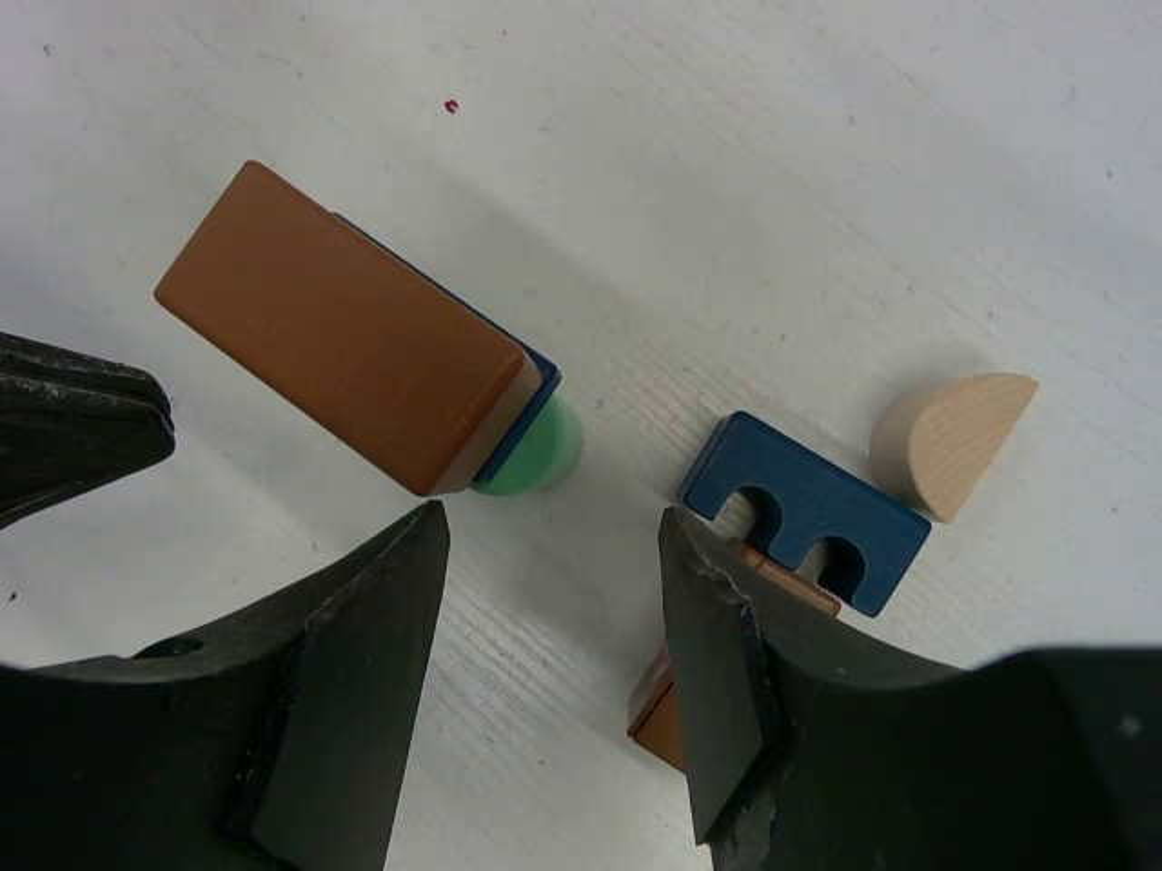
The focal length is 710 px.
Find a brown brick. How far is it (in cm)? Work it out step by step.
Location: (345, 354)
Edge pixels: (197, 230), (513, 449)
Size in the image = √((513 - 197)² + (449 - 230)²) = 384 px
Actual size ≈ 6.8 cm
Depth = focal length × actual size / size in the image = 710 × 6.8 / 384 = 12.6 cm
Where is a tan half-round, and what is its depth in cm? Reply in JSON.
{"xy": [945, 441], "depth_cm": 18.3}
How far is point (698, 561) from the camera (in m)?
0.11
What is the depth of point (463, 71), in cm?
22.5
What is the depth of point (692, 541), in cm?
12.1
